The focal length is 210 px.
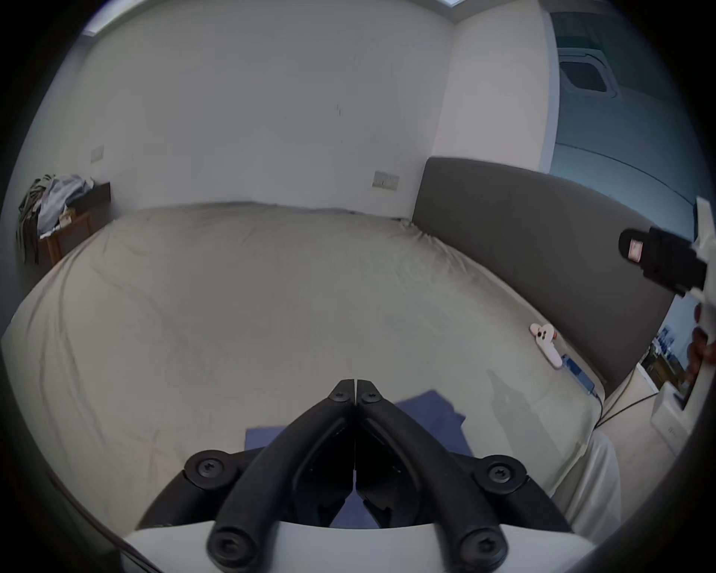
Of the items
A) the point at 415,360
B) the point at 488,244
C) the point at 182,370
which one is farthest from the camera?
the point at 488,244

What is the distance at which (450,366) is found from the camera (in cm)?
35.2

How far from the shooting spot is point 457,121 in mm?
965

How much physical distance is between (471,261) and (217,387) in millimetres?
1046

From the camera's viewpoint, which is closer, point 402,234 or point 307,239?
point 307,239

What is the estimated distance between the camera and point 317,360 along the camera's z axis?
12.32 inches

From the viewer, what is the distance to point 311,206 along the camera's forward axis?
1258 millimetres

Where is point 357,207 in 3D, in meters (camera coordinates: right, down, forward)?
(-0.009, -0.534, 1.342)

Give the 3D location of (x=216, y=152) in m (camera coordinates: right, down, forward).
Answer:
(-0.829, -0.792, 0.896)

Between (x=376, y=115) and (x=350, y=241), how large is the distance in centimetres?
91.4

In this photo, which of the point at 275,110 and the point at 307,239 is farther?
the point at 275,110

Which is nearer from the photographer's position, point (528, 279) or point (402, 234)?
point (528, 279)

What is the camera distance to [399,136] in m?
1.133

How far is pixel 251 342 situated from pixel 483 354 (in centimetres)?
44.9

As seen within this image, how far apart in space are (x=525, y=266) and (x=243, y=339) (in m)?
0.909

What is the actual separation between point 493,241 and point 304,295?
817 mm

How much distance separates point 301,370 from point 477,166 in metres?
1.121

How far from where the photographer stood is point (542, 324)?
1.799ft

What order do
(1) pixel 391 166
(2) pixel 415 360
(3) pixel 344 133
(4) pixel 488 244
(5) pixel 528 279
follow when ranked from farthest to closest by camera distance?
(1) pixel 391 166, (3) pixel 344 133, (4) pixel 488 244, (5) pixel 528 279, (2) pixel 415 360

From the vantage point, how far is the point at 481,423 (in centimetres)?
25.2

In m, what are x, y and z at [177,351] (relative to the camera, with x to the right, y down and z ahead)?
(-0.285, 0.100, 0.246)

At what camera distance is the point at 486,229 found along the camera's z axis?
82.4 cm

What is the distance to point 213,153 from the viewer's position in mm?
891
